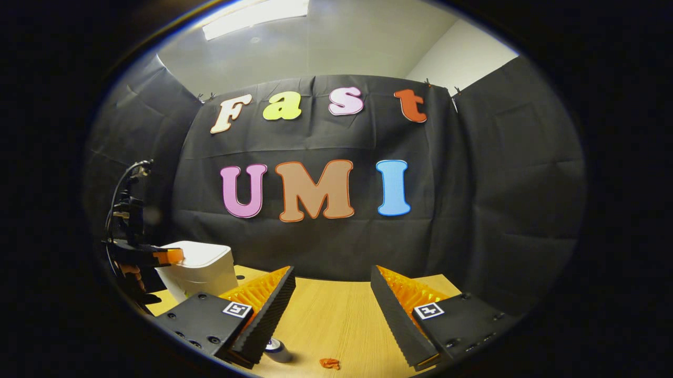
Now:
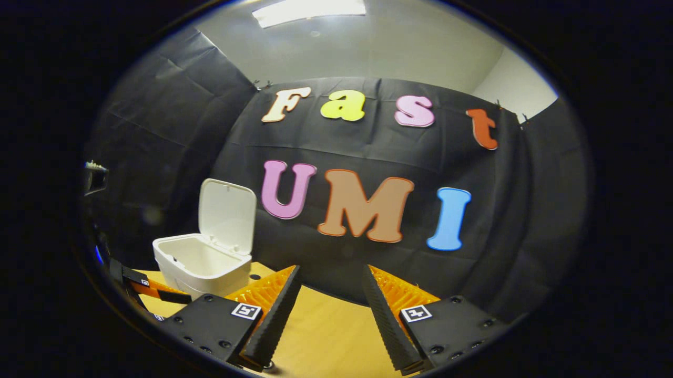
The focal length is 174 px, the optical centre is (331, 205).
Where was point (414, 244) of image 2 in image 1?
[367, 215]
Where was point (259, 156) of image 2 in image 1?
[214, 165]
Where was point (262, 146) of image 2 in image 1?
[214, 156]
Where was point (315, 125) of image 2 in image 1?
[259, 128]
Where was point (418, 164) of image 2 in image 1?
[354, 145]
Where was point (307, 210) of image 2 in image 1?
[267, 204]
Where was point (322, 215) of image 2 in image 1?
[280, 205]
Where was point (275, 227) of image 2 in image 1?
[243, 226]
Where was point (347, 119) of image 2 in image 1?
[287, 118]
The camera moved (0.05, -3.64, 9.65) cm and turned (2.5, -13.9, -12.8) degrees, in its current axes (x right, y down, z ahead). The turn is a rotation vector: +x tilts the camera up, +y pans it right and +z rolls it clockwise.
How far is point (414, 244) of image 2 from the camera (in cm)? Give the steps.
Match in image 1: (367, 215)
Lens distortion: too large to triangulate
Estimated depth ≈ 56.2 cm
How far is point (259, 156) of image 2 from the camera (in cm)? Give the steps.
Match in image 1: (214, 165)
Lens distortion: too large to triangulate
Estimated depth ≈ 81.6 cm
